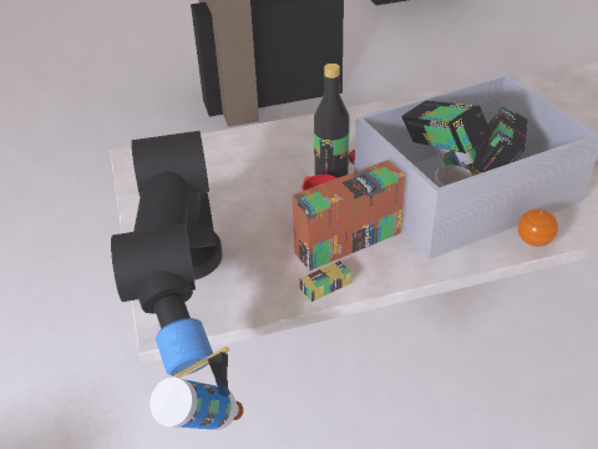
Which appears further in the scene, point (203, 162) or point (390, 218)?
point (390, 218)

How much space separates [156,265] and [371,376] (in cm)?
107.2

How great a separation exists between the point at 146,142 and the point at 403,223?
0.572 metres

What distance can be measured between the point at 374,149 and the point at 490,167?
241 millimetres

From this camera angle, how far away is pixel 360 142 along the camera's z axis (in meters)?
1.496

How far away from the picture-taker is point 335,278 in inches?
51.38

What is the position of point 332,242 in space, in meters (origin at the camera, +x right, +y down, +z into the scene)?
(0.065, 0.035, 1.348)

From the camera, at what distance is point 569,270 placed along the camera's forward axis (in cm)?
226.0

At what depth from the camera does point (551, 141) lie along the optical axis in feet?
5.010

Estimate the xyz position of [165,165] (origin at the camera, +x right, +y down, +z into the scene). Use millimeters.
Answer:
(-221, -98, 1123)

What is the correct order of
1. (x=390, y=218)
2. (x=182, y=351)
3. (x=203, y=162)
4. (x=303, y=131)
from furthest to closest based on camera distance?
1. (x=303, y=131)
2. (x=390, y=218)
3. (x=203, y=162)
4. (x=182, y=351)

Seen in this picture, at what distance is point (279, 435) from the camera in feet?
5.950

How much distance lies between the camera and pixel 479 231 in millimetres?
1401

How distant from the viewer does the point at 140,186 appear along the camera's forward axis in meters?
1.126

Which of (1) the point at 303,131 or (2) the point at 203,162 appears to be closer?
(2) the point at 203,162

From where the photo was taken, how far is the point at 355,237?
1.376 meters

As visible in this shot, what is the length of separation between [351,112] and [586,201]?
624 mm
